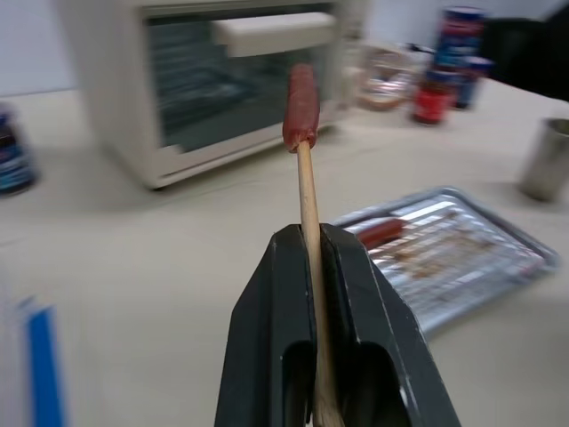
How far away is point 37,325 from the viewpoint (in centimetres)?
26.7

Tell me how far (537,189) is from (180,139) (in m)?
0.42

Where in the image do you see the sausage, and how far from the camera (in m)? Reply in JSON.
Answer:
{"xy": [300, 107], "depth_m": 0.141}

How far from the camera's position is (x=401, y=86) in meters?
0.63

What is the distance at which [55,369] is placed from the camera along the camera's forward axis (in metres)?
0.24

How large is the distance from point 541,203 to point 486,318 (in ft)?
0.76

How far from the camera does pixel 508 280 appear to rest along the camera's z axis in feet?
1.04

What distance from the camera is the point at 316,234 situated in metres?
0.09

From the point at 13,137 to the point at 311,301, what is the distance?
1.422 ft

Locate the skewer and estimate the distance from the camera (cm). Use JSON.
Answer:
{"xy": [308, 200], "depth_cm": 10.1}

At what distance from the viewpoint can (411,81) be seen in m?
0.62

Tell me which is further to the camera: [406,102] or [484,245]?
[406,102]

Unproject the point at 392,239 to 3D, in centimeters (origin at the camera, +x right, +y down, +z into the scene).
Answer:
(10.8, 2.3, 35.2)

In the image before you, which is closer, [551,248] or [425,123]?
[551,248]

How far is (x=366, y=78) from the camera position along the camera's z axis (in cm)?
62.3

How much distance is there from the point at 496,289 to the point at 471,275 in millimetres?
23

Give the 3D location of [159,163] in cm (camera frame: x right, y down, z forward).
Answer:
(-12.9, -5.6, 36.4)

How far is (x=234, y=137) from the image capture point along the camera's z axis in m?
0.40

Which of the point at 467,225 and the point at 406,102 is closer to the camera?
the point at 467,225
